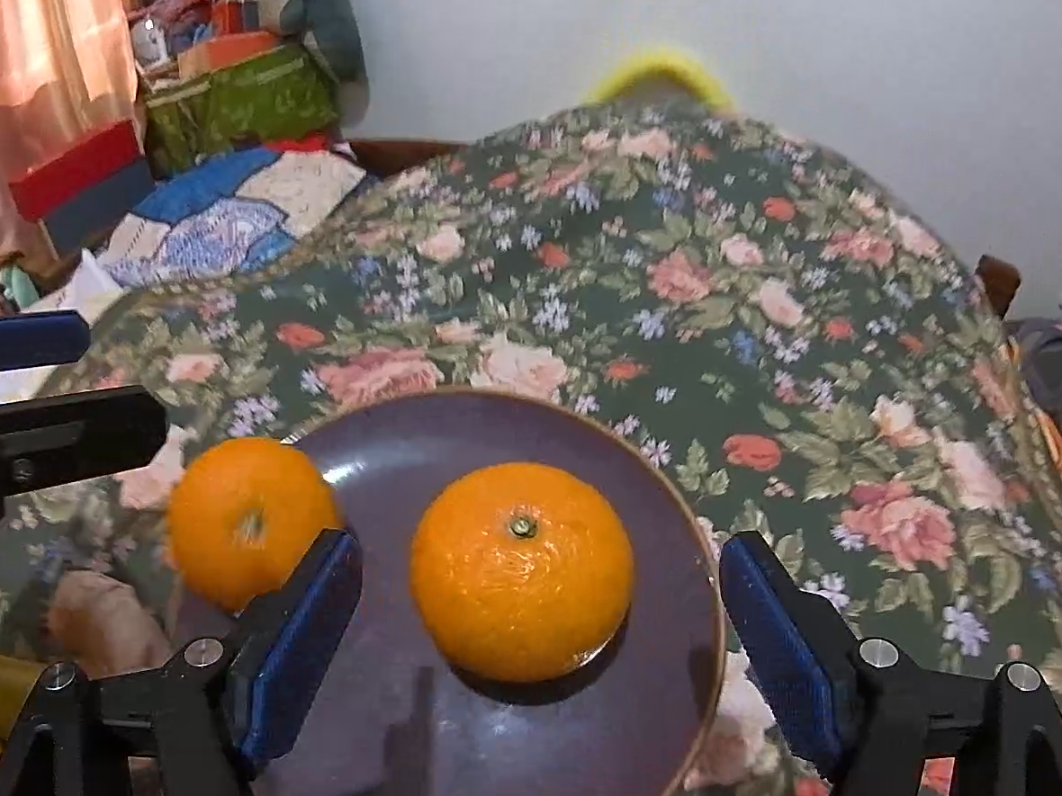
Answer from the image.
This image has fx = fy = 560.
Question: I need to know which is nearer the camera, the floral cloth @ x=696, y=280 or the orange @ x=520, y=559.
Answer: the orange

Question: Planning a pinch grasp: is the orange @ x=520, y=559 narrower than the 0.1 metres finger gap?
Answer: yes

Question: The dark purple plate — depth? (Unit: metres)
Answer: 0.138 metres

